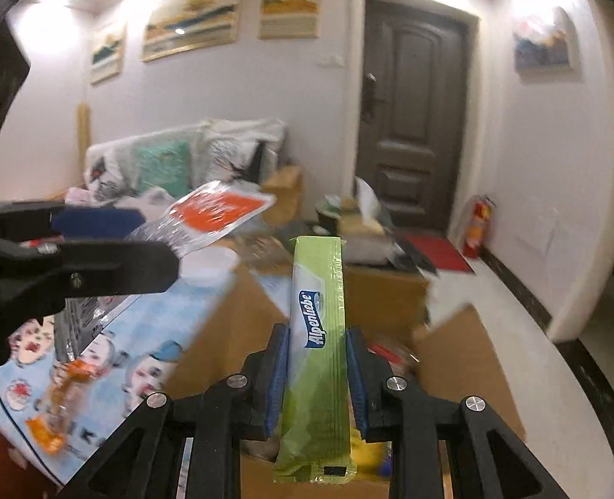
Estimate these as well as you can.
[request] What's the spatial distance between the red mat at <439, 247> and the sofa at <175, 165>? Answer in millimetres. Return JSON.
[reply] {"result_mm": 2035}
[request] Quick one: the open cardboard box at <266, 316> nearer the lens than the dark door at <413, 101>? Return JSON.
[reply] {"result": true}
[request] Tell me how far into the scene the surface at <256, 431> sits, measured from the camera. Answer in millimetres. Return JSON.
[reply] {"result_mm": 61}
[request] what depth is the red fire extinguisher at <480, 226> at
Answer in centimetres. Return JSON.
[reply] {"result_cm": 163.8}
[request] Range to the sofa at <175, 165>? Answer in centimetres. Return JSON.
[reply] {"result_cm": 154.4}
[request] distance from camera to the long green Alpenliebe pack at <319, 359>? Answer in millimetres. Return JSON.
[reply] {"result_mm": 104}
